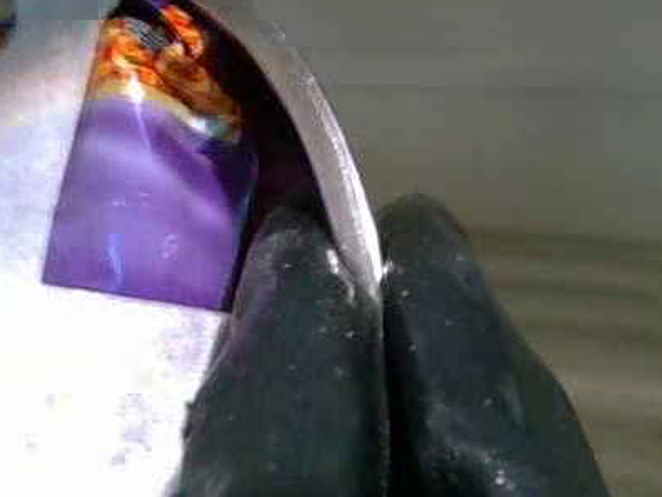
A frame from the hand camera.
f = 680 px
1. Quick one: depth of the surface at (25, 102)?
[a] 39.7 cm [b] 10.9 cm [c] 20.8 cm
[b]
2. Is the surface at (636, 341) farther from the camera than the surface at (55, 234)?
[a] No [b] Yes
[b]
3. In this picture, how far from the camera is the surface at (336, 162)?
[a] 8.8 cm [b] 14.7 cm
[a]
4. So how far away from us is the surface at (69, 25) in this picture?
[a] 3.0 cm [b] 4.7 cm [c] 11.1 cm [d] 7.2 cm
[c]
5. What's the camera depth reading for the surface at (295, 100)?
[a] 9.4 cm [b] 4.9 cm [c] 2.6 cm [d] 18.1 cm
[a]
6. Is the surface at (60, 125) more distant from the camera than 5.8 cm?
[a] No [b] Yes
[b]
